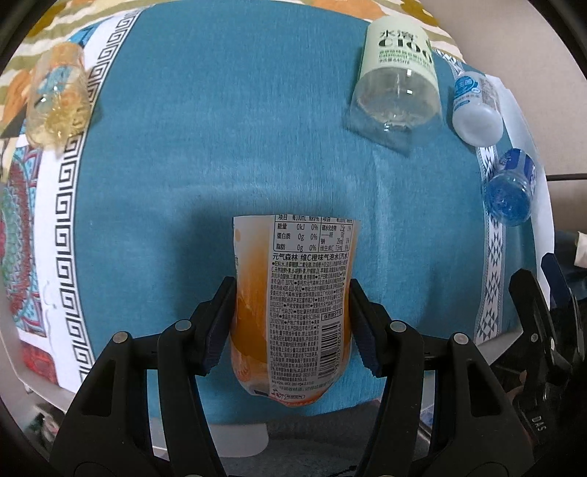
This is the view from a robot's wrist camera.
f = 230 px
Q: In three-dimensional space, how far apart are the point at column 188, row 252 and the point at column 375, row 93 in metres?
A: 0.158 meters.
Q: In this picture, how far from the camera is the point at column 375, row 93 in metres?
A: 0.126 meters.
Q: The point at column 244, row 184 is how far from the camera in metres?
A: 0.137 meters.
Q: how far is the point at column 299, row 363 from the point at column 338, row 122 in real life
(in metres)
A: 0.153 meters.
Q: Is the point at column 241, row 135 more in the foreground than the point at column 299, row 363? Reply YES or NO.
A: NO.
Q: I want to know how far the point at column 188, row 252 is from the camera. (in metres)
A: 0.128 meters.
Q: how far away is the point at column 292, row 62 from the point at column 241, row 135
(in metres)
A: 0.080 meters.
Q: Report the depth value at the point at column 338, row 122. (in metres)
A: 0.153 meters.
